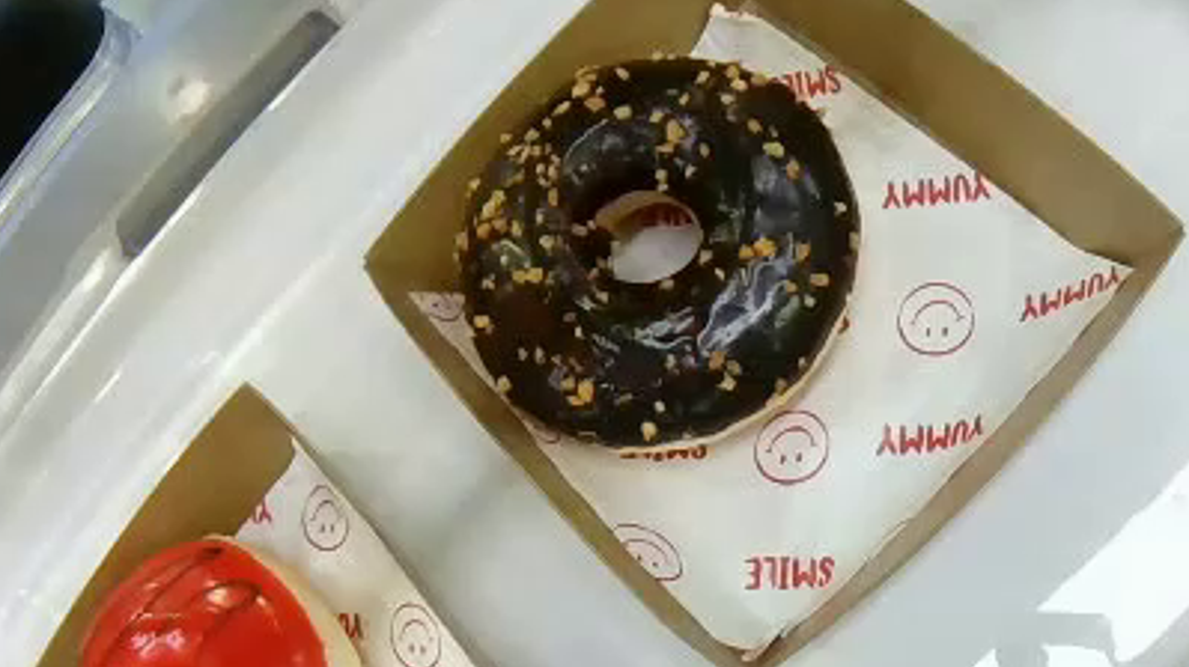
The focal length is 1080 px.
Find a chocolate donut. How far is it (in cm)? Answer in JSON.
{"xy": [609, 358], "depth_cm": 23.0}
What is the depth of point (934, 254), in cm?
24.8
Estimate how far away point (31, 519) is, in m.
0.299
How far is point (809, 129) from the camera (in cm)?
23.0
